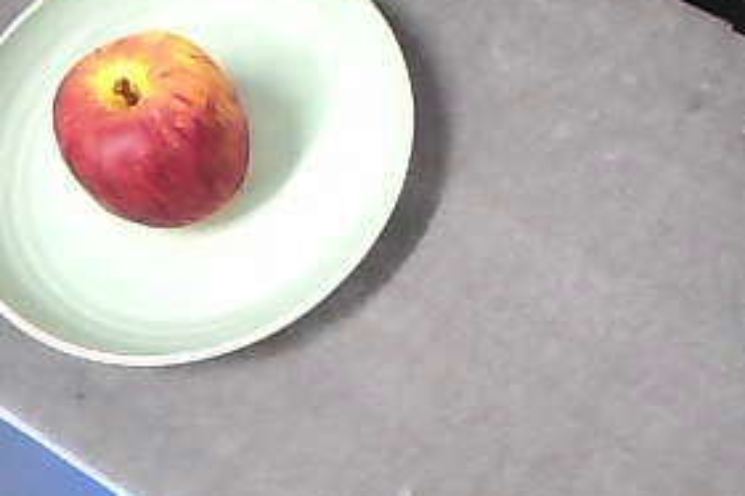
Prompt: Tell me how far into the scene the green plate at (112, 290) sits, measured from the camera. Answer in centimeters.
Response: ~49.2 cm.

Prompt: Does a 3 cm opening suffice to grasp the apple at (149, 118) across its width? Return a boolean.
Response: False

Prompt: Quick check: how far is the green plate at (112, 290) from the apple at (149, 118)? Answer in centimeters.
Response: ~8.3 cm.

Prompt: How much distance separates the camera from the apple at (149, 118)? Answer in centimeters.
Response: ~44.4 cm.

